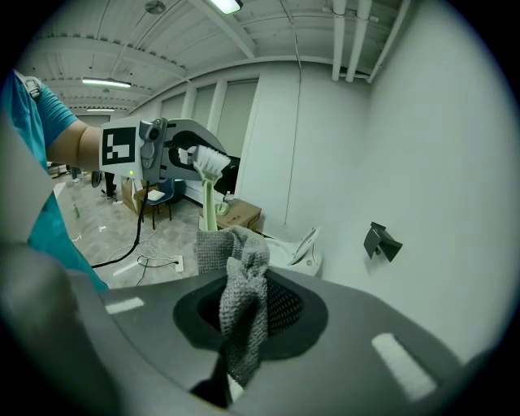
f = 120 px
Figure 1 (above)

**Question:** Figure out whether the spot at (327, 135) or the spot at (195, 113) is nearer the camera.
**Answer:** spot at (327, 135)

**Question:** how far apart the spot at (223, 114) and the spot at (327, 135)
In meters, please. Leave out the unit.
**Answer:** 1.81

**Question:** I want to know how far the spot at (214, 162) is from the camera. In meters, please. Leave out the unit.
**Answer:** 0.18

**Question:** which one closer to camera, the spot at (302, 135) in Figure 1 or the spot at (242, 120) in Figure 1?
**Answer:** spot at (302, 135) in Figure 1

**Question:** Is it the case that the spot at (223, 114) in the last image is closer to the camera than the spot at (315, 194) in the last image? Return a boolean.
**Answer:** False

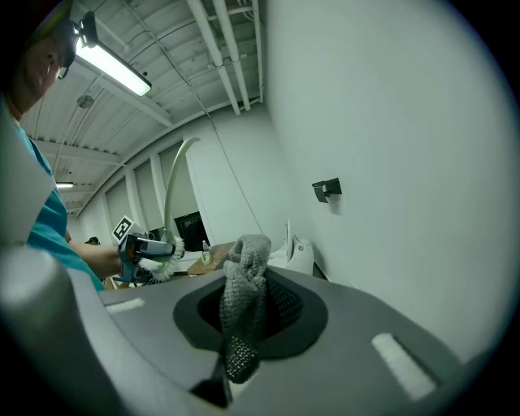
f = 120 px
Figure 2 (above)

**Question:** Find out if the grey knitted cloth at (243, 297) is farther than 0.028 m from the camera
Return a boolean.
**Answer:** True

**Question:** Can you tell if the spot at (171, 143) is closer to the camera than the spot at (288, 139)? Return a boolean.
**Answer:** False

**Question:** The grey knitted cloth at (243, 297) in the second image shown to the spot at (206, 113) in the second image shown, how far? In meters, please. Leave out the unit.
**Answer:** 2.33

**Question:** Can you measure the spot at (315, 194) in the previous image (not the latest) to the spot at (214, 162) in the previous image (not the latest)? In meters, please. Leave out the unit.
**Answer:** 1.56

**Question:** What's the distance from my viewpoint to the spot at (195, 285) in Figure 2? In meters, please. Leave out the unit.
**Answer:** 0.06

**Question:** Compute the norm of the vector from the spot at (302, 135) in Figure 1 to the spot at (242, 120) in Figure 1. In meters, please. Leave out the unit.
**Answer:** 1.06

